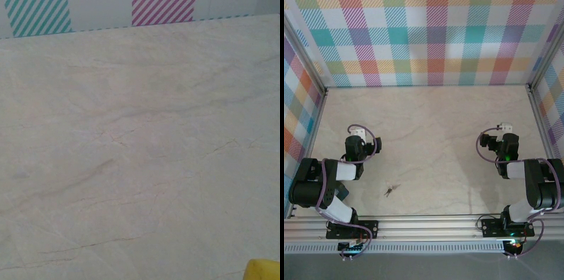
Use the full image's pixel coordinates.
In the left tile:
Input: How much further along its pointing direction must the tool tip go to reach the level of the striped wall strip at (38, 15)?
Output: 14.8 inches.
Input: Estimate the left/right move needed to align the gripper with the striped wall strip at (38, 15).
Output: Left by 3.5 inches.
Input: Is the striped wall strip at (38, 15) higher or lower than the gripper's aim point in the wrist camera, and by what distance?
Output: Up by 3.8 inches.
